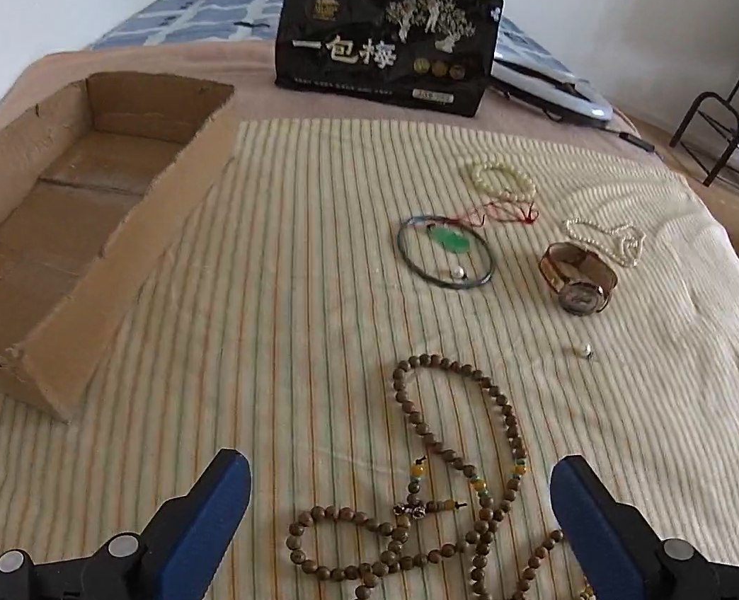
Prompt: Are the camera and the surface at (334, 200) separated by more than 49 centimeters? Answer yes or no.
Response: No.

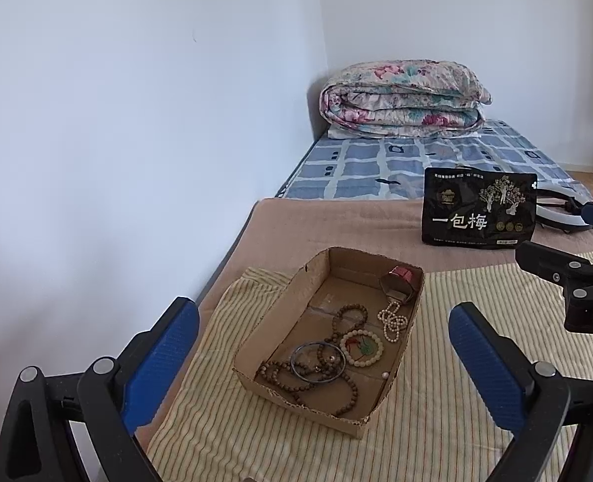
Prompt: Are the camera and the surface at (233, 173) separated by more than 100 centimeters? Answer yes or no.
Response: No.

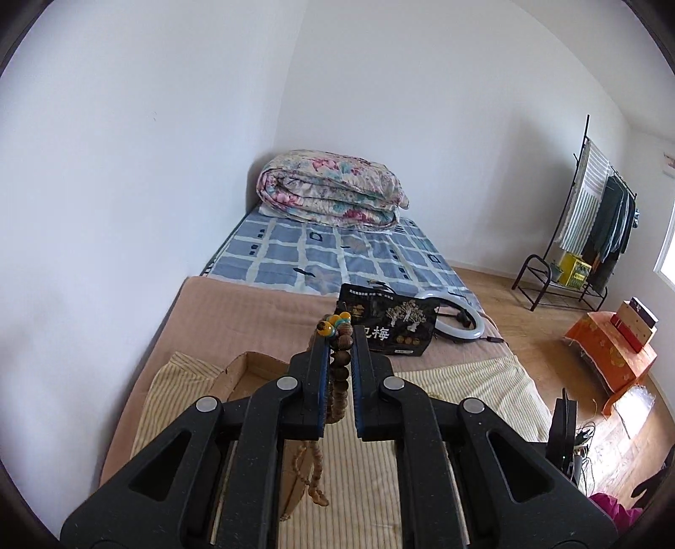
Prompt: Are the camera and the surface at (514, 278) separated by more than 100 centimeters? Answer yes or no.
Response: Yes.

